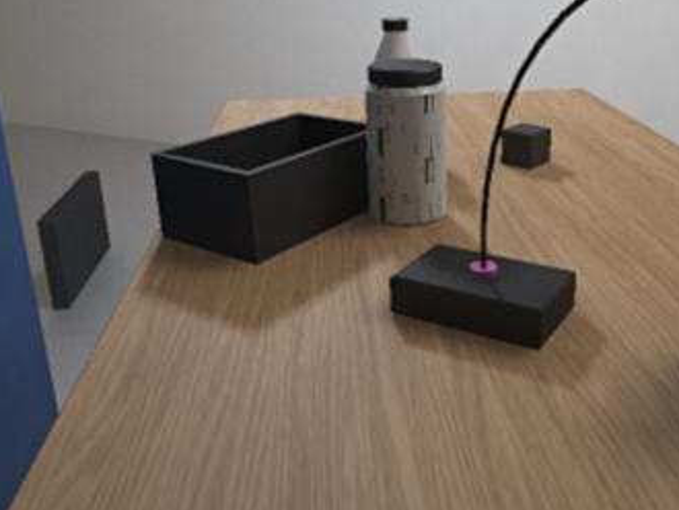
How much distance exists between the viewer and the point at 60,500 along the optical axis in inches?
15.04

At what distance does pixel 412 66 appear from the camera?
24.53 inches

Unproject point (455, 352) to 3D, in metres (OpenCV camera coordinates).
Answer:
(0.072, 0.060, 0.470)

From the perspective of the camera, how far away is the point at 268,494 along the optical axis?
0.371 metres

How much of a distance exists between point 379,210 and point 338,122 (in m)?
0.118

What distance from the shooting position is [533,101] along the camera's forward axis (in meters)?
1.108

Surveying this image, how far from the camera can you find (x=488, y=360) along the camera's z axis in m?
0.458

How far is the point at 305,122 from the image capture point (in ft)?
2.497

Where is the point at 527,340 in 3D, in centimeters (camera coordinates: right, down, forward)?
(11.6, 5.3, 46.3)

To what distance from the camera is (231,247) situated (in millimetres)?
623

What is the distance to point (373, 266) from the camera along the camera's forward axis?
59.5cm

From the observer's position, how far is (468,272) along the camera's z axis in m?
0.506

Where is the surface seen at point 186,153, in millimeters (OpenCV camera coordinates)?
(-129, -88, 669)
